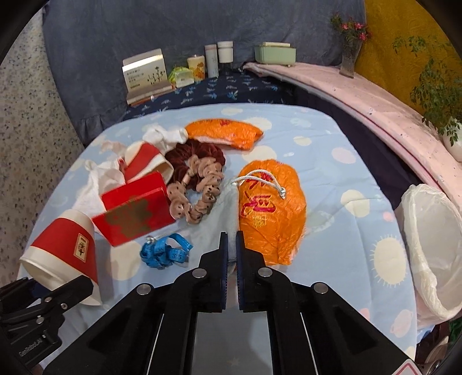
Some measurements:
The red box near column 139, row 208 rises 5.1 centimeters from the table.
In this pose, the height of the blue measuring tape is 2.5 centimeters.
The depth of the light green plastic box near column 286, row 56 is 65.3 centimeters.
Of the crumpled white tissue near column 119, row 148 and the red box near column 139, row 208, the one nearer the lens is the red box.
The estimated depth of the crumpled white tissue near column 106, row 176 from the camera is 18.7 centimeters.
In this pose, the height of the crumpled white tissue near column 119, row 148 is 7.7 centimeters.
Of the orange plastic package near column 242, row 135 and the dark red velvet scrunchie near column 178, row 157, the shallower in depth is the dark red velvet scrunchie.
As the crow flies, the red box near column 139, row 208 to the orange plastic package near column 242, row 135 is 18.5 centimeters.
